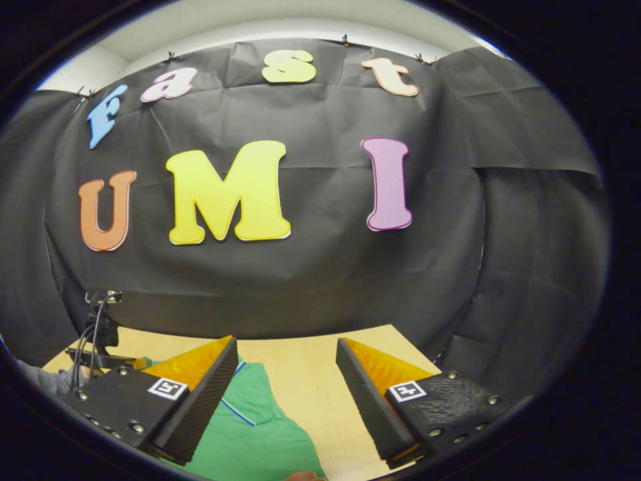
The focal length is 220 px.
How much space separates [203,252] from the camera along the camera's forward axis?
51.6 centimetres

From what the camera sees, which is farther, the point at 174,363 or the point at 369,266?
the point at 369,266

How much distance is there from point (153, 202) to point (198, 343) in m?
0.51

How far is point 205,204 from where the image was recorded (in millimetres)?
517

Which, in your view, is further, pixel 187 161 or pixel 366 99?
pixel 366 99

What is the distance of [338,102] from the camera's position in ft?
1.90

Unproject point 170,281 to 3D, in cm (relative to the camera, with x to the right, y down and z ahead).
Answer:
(-42.7, 13.5, 49.6)

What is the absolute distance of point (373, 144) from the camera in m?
0.59

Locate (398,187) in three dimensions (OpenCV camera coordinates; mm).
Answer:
(241, -180, 601)

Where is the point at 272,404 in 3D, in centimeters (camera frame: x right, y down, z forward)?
(-8.1, 38.4, 31.0)

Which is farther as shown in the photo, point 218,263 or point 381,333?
point 381,333

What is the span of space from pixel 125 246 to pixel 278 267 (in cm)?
50.4

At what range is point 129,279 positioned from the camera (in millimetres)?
462

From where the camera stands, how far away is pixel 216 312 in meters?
0.53

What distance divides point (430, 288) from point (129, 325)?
1078 millimetres

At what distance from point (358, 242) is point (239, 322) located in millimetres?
434

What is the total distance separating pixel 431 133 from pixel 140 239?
107.0cm

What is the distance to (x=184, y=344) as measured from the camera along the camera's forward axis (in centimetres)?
47.8

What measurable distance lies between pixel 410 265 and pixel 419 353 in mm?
306

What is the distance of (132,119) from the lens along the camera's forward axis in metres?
0.43

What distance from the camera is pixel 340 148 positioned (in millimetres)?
578
